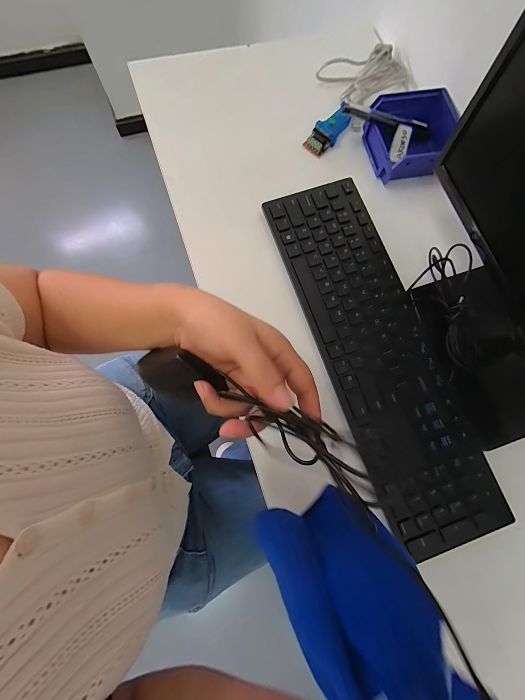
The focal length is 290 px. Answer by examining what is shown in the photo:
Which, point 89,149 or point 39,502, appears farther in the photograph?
point 89,149

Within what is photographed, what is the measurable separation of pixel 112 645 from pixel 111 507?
7.9 cm

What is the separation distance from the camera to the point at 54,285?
292 millimetres

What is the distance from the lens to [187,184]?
1.348 feet

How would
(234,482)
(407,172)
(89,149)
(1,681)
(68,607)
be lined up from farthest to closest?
(89,149) → (234,482) → (407,172) → (68,607) → (1,681)

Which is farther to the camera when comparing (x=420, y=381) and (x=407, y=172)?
(x=407, y=172)

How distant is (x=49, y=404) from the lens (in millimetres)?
215

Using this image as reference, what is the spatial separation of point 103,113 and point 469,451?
1.625 m

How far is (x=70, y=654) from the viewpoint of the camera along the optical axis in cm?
16.4

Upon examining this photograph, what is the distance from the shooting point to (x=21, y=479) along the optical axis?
17.5 centimetres

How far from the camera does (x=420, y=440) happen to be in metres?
0.317

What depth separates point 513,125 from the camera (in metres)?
0.360

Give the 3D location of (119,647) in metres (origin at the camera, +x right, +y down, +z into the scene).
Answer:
(-0.093, 0.194, 0.189)

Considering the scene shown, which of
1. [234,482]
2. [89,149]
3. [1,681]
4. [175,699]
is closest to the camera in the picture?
[1,681]

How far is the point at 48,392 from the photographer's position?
22.0 centimetres

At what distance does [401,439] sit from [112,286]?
333mm

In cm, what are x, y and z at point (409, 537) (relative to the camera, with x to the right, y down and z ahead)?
(15.1, 19.1, 29.7)

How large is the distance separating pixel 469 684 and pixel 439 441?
0.216 m

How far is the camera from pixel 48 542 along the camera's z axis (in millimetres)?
172

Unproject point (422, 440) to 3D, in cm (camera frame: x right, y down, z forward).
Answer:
(17.5, 9.9, 31.7)

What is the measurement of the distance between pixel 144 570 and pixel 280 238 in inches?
14.04

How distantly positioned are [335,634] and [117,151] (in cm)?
172.8

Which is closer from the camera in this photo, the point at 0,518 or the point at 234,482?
the point at 0,518
